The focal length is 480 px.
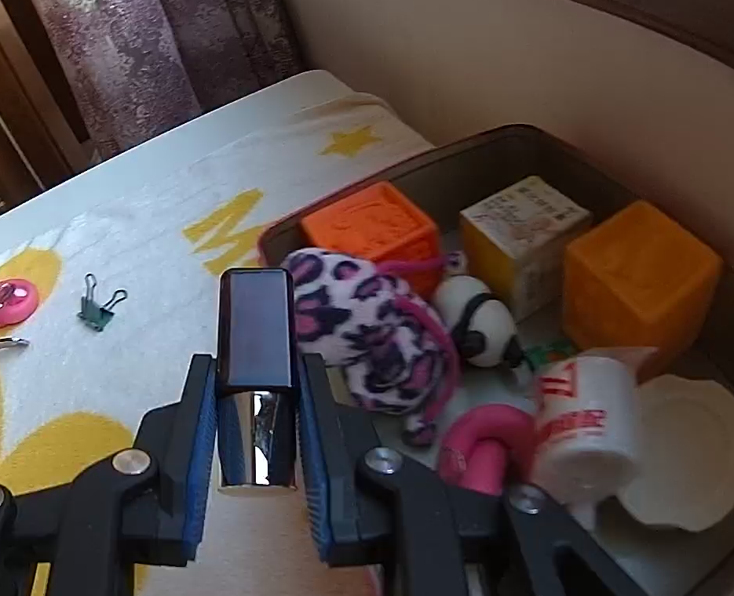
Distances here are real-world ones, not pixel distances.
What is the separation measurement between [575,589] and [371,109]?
0.441 metres

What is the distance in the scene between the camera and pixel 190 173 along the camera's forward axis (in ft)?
1.443

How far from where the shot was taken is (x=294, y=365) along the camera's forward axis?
11.0 cm

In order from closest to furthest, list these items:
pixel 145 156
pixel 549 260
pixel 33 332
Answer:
pixel 549 260
pixel 33 332
pixel 145 156

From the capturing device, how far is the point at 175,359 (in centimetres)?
27.0

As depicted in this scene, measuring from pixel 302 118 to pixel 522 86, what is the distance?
0.814 ft

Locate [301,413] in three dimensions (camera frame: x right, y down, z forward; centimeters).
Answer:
(-1.4, 2.5, 10.3)

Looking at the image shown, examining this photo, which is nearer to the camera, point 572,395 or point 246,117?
point 572,395

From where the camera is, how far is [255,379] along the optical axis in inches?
4.11

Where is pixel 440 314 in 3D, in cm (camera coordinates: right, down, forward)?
(3.4, 0.8, 22.2)

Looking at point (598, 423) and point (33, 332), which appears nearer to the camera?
point (598, 423)

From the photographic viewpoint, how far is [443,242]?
28.7cm

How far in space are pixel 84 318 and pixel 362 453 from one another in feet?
0.998

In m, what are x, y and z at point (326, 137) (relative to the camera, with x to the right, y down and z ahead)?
(-0.033, -0.145, 0.421)

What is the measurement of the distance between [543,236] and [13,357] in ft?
1.213

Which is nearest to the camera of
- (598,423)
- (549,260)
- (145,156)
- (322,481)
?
(322,481)

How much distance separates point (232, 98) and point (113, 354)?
0.717 m

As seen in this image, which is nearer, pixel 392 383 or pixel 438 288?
pixel 392 383

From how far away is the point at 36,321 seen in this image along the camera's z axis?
12.86 inches

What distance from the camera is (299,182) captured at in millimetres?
377

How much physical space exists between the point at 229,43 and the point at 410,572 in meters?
0.927

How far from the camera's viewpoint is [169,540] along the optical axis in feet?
0.207

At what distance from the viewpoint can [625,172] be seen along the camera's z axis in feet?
0.739
